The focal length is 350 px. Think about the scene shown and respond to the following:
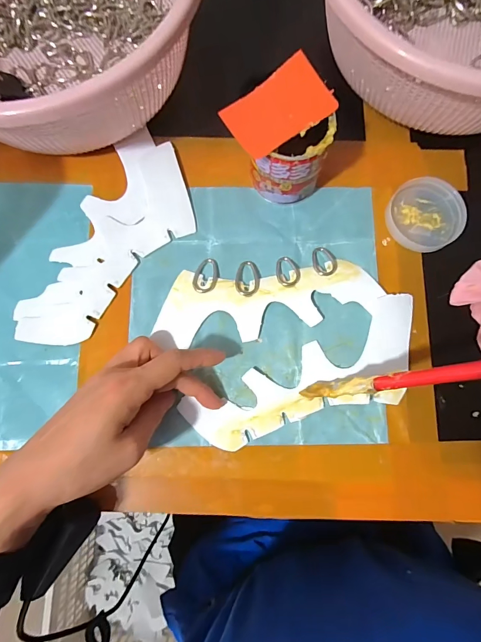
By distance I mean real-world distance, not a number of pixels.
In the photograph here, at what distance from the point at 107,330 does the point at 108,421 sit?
0.357ft

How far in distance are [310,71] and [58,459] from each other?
1.057ft

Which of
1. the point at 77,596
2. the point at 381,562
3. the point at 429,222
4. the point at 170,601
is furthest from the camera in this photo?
the point at 77,596

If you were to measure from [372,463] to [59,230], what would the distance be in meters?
0.343

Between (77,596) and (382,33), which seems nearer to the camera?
(382,33)

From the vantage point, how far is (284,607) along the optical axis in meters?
0.238

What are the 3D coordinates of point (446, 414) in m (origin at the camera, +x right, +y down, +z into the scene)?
(0.172, 0.078, 0.291)

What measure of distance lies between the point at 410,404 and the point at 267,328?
13.6 centimetres

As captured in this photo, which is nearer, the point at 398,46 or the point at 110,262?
the point at 398,46

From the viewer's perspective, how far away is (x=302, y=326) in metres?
0.305

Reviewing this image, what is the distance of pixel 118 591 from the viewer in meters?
0.813

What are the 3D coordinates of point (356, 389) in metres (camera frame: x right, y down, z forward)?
(0.086, 0.051, 0.259)

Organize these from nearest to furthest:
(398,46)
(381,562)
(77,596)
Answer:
1. (398,46)
2. (381,562)
3. (77,596)

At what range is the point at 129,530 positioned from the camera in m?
0.876

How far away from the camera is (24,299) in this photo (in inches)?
12.45

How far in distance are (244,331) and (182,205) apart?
0.436 ft

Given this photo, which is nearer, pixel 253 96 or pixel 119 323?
pixel 253 96

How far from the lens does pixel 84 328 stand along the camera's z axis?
306mm

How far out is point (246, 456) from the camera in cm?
28.7

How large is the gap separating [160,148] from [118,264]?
0.399 feet

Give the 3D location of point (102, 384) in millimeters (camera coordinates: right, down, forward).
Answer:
(-94, 43, 237)

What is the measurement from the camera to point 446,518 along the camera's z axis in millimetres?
275

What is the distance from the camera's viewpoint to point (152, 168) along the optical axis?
0.332m
